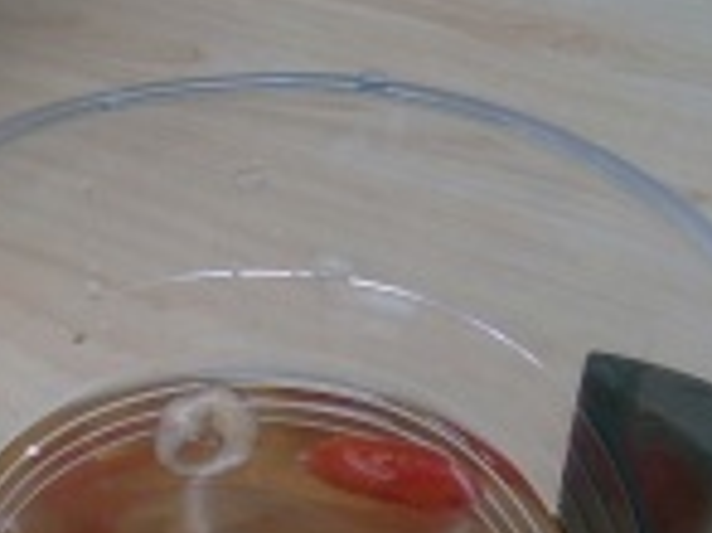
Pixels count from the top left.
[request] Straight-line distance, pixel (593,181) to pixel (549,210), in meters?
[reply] 0.007 meters.
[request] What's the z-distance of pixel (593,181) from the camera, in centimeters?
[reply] 10.3 centimeters.
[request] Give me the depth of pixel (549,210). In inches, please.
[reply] 4.3 inches.
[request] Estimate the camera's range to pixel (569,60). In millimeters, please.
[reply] 314 millimeters.
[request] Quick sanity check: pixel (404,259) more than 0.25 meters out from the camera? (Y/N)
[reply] N.
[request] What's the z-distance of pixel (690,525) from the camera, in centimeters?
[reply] 9.0 centimeters.
